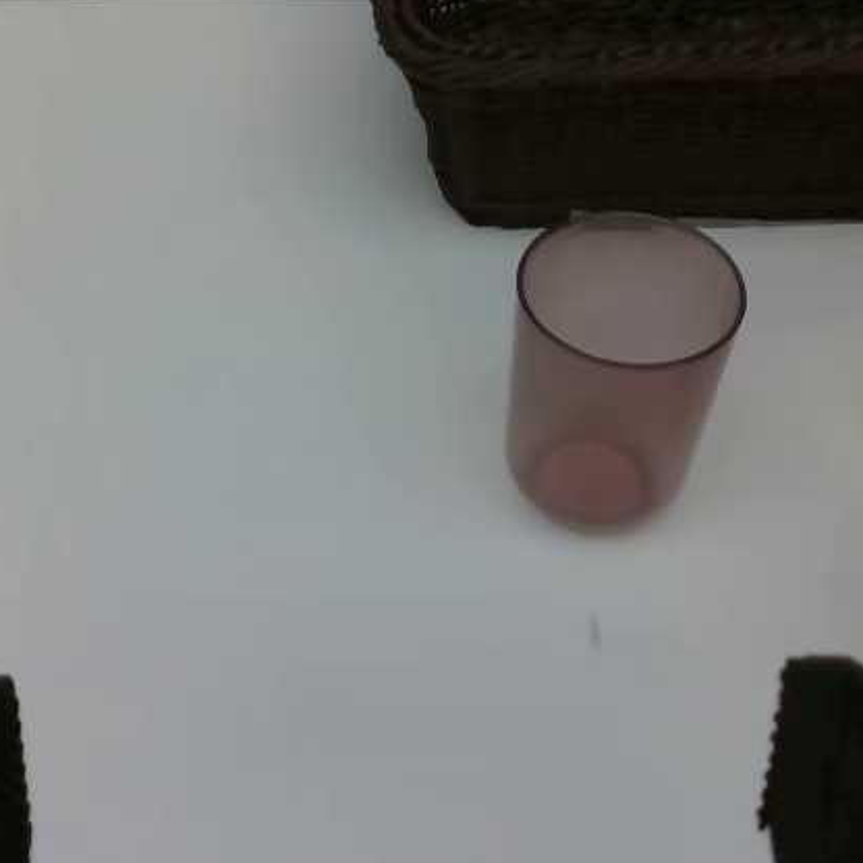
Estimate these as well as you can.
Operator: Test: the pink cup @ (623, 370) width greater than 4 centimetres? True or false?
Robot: true
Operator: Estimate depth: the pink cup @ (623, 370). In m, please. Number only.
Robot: 0.363
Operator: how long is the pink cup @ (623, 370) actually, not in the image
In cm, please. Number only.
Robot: 10.8
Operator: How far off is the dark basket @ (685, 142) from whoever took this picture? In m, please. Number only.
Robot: 0.492
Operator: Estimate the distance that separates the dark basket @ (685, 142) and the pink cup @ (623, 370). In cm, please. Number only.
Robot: 16.6
